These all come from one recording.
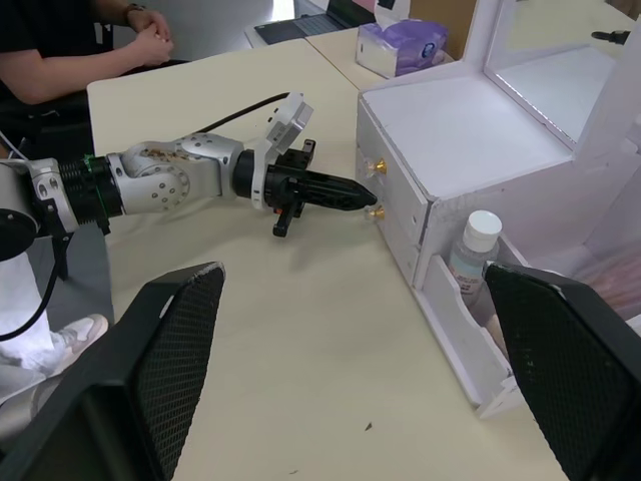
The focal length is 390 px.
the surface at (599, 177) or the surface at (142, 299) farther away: surface at (599, 177)
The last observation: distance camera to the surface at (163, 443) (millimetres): 65
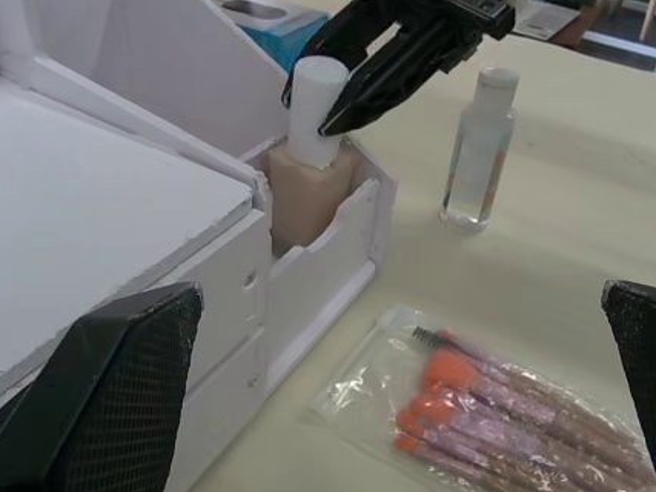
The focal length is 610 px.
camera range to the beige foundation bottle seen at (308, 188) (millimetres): 284
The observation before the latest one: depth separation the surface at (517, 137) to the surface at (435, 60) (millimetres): 364
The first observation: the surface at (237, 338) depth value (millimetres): 332
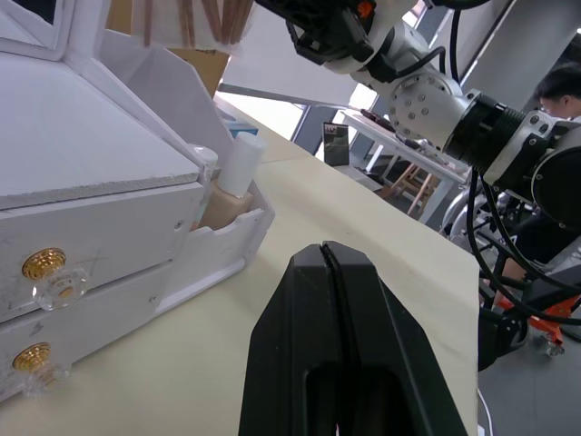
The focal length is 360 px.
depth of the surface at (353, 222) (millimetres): 552
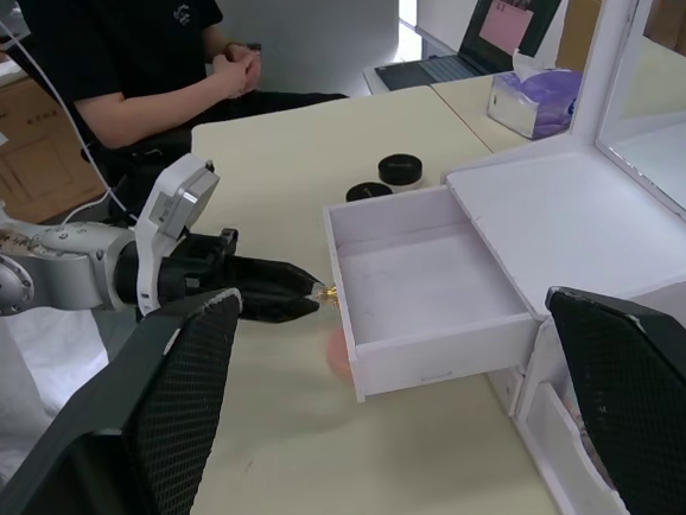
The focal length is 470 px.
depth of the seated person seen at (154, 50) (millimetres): 952
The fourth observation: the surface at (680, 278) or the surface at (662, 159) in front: surface at (680, 278)
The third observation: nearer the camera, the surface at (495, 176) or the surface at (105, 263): surface at (105, 263)
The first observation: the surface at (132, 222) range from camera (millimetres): 422
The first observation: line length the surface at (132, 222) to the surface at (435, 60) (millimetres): 546
